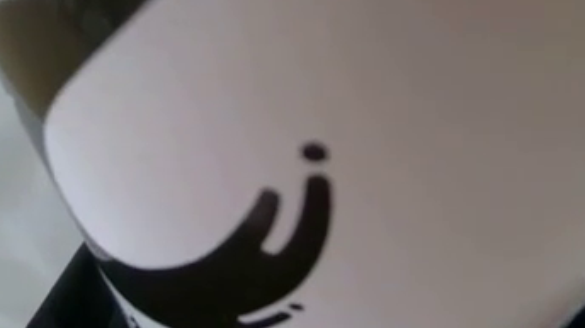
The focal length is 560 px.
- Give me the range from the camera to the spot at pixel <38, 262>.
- 132 mm
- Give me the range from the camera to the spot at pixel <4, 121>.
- 124 mm
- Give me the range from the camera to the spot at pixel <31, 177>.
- 133 mm
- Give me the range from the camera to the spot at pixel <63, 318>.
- 82 mm
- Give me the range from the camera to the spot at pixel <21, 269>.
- 126 mm
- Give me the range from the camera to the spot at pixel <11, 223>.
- 125 mm
